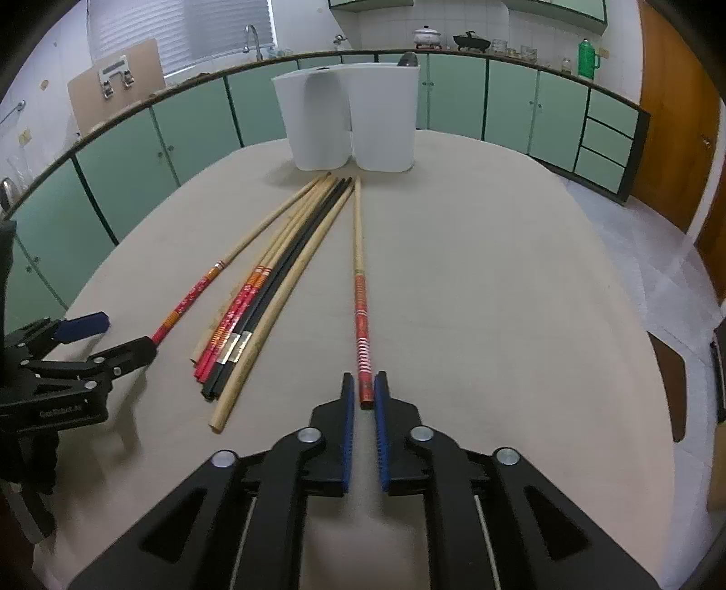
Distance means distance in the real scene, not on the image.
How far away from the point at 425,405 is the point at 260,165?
37.4 centimetres

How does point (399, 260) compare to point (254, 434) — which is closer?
point (254, 434)

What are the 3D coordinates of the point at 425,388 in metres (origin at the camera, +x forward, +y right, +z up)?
(0.123, 0.029, -0.037)

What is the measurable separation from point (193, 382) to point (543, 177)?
0.41m

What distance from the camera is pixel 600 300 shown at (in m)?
0.14

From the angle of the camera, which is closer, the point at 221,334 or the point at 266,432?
the point at 266,432

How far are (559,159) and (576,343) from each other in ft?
6.85

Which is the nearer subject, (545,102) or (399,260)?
(399,260)

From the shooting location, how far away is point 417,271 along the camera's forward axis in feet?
0.57

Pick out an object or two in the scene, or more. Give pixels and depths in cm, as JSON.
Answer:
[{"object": "white two-part holder", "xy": [350, 123], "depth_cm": 25.0}]

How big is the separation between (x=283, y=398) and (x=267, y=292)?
71 mm

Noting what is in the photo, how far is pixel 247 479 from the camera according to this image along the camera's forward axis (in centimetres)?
6.2

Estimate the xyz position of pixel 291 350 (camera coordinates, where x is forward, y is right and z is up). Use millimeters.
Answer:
(143, -38, -22)

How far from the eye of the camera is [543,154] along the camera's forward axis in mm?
1453

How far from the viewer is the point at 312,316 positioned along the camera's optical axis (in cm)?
15.7

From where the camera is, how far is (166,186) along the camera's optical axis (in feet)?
3.46

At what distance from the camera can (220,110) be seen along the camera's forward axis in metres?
1.05

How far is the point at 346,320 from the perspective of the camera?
15.3 centimetres
